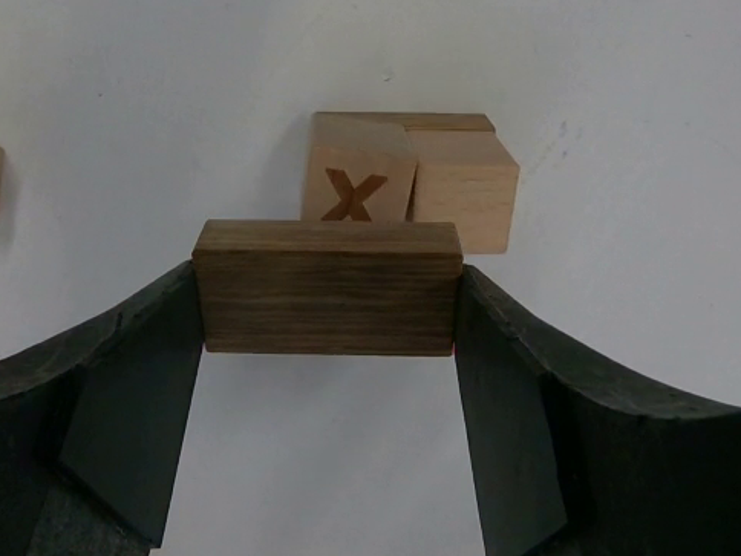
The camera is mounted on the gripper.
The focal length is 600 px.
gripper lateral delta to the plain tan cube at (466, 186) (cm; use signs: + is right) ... +3.8
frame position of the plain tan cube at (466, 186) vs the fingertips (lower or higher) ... higher
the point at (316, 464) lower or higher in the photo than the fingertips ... lower
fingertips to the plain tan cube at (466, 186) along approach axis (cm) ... 3.2
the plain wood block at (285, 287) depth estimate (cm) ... 13.3
